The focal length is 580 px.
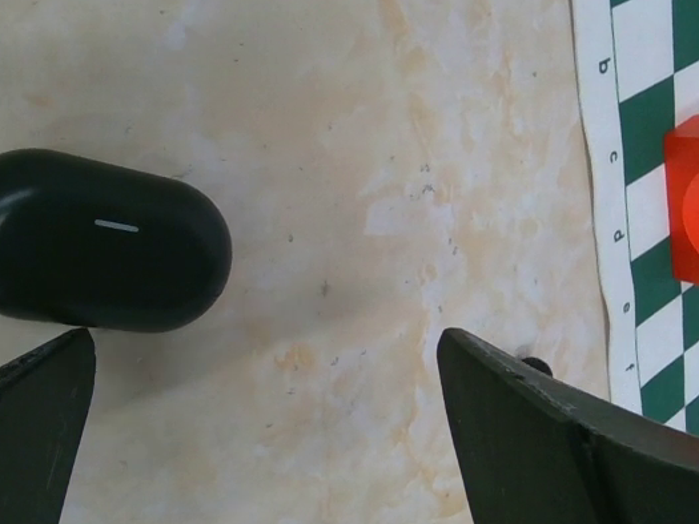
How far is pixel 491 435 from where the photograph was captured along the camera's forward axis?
0.385 ft

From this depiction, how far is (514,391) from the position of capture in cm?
10.7

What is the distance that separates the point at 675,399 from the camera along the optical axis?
0.333 metres

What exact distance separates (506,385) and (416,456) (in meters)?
0.133

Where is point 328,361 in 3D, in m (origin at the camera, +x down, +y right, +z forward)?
(0.034, -0.008, 0.196)

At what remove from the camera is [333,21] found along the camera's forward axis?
0.168 metres

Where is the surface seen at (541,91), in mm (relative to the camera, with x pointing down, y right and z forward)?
(-63, 70, 222)

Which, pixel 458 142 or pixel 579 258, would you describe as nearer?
pixel 458 142

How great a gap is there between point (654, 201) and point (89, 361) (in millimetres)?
250

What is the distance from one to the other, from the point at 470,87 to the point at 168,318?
5.10 inches

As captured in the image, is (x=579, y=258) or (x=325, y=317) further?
(x=579, y=258)

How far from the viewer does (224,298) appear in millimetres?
169

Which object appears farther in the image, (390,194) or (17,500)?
(390,194)

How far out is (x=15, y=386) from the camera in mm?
95

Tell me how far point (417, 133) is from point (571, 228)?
94mm

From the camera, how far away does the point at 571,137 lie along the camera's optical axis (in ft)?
0.778

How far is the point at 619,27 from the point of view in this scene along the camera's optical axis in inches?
9.26

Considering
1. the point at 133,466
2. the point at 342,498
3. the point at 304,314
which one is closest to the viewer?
the point at 133,466

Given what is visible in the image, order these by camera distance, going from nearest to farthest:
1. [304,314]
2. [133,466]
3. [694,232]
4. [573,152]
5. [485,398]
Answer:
[485,398]
[133,466]
[304,314]
[573,152]
[694,232]

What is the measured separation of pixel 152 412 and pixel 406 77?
0.130m

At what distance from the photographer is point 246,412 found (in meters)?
0.183

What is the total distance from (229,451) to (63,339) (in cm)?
7.8

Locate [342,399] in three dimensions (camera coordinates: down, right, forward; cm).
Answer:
(4.8, -0.3, 20.4)
